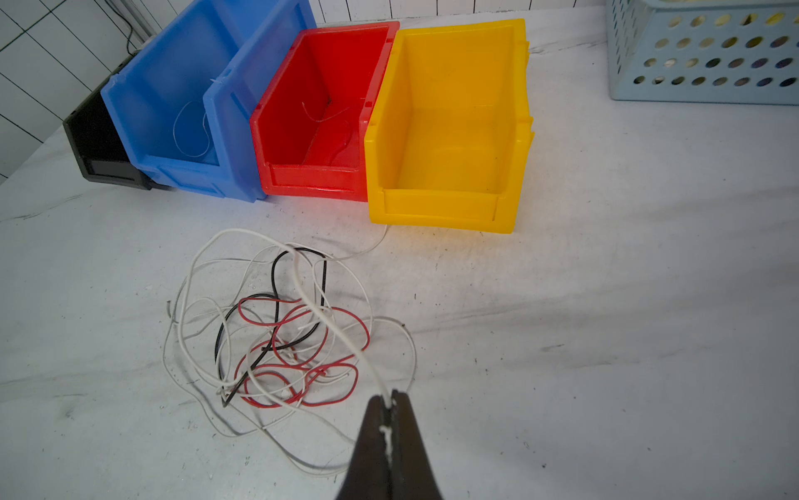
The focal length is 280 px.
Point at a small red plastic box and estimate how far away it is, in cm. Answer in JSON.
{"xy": [309, 120], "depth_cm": 34.2}
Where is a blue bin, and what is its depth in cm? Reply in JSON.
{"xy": [181, 99], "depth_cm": 34.1}
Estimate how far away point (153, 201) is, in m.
0.366
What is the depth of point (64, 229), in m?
0.376
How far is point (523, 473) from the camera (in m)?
0.176
